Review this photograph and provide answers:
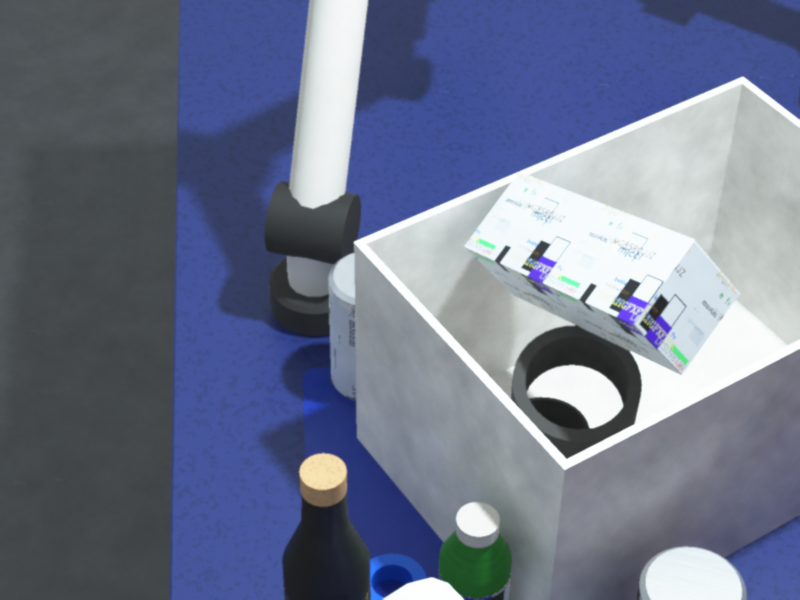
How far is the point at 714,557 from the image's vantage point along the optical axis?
1190 millimetres

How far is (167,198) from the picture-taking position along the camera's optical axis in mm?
2756

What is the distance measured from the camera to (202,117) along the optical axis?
1.718 meters

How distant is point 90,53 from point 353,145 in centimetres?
147.0

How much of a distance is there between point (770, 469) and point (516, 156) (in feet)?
1.678

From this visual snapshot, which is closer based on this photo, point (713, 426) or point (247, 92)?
point (713, 426)

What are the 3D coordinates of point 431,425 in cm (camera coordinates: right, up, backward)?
(2.4, -9.4, -126.5)

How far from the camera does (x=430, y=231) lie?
1.291 m

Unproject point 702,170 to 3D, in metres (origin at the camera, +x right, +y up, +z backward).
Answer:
(0.258, 0.111, -1.447)

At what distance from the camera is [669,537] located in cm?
125.0

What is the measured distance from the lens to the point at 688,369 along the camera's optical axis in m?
1.466

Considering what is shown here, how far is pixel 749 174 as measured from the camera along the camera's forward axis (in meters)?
1.441

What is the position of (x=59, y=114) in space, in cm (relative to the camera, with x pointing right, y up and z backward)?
(-58.5, 31.9, -291.1)

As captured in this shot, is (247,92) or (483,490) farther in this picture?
(247,92)

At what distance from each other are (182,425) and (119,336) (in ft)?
3.724

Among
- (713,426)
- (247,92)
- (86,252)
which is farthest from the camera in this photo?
(86,252)

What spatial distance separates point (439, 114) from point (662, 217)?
0.347m

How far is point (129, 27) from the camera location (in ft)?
10.156

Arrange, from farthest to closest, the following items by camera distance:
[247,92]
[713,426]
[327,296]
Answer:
[247,92], [327,296], [713,426]

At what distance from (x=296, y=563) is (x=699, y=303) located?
1.077 ft

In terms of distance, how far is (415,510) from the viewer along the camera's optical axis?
1.357 meters

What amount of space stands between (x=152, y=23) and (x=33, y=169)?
445 mm

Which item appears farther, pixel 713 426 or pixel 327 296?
pixel 327 296
